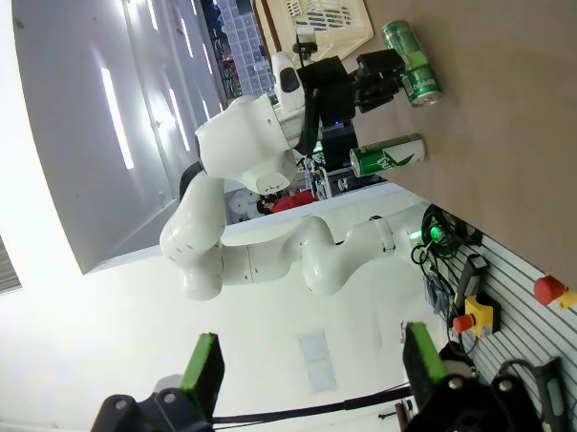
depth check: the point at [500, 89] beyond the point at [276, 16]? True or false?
False
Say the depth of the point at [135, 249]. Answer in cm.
276 centimeters
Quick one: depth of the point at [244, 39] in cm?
523 centimeters
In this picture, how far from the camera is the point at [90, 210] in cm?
221 centimeters
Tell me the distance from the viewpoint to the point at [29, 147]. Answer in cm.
170 centimeters
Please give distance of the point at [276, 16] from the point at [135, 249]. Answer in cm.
261 centimeters
